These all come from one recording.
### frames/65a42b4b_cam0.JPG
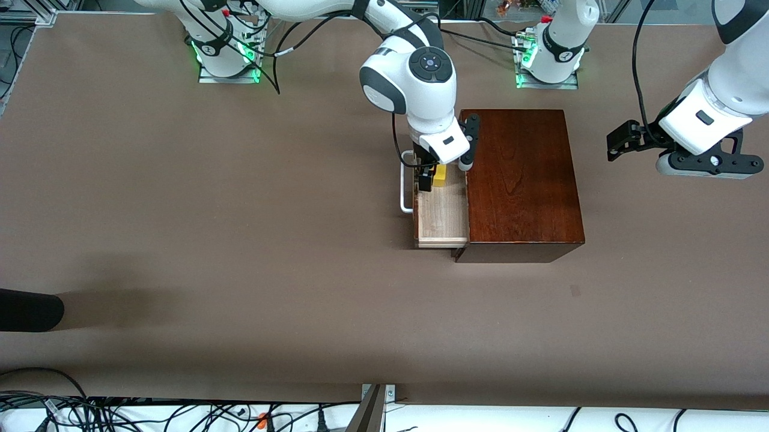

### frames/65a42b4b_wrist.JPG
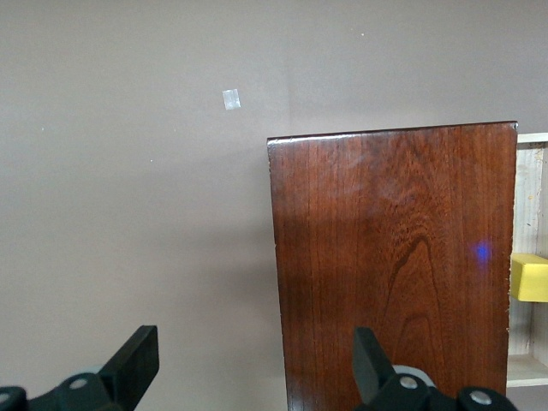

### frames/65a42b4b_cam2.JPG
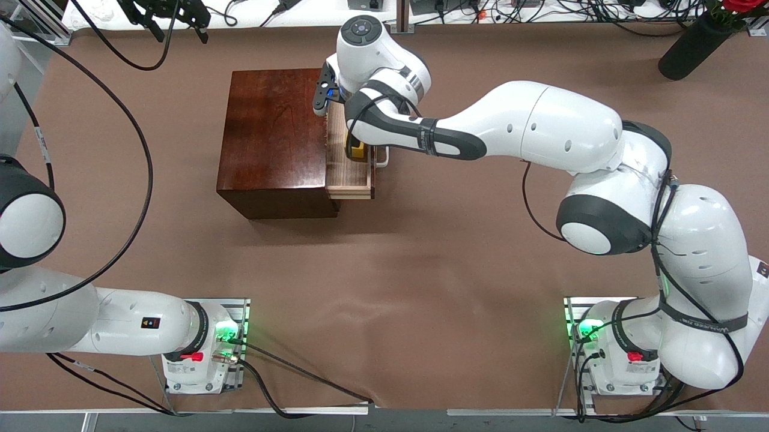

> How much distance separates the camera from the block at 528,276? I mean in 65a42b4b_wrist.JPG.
402 mm
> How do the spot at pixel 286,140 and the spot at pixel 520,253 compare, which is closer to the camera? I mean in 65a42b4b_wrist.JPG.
the spot at pixel 286,140
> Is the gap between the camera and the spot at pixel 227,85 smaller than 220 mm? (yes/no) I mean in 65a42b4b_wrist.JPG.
no
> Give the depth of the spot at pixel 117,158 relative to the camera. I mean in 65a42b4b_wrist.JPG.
551 mm
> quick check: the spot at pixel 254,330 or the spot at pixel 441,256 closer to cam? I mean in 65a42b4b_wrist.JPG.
the spot at pixel 441,256
